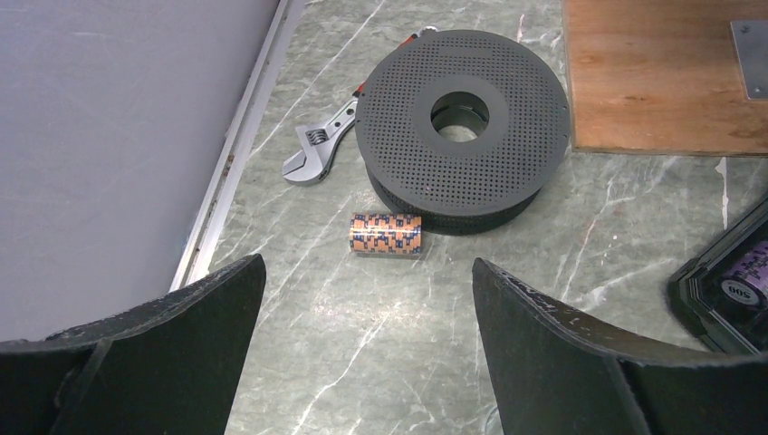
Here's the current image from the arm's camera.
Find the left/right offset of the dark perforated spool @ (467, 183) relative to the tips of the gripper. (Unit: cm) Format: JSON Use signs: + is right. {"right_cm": 7.9}
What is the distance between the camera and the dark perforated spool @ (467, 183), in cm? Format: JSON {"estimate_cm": 34.5}
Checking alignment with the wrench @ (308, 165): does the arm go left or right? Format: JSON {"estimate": "left"}
